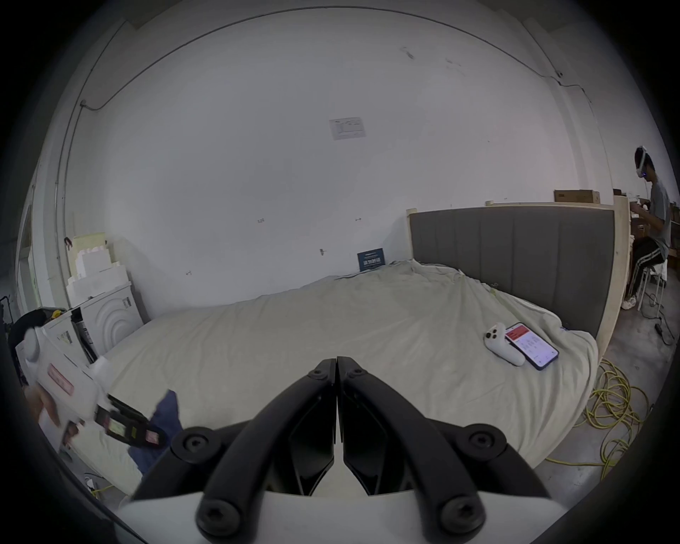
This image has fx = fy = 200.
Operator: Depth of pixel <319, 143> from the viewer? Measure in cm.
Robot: about 111.3 centimetres
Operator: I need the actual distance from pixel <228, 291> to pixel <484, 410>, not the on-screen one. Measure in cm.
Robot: about 142.3 centimetres
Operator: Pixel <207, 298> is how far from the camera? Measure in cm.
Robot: about 121.8 centimetres
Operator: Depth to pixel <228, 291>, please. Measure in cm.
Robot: about 122.9 centimetres
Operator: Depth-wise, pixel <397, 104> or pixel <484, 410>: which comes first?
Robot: pixel <484, 410>
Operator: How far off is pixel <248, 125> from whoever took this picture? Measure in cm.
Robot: about 101.0 centimetres
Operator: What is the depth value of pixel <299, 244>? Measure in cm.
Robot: about 123.8 centimetres
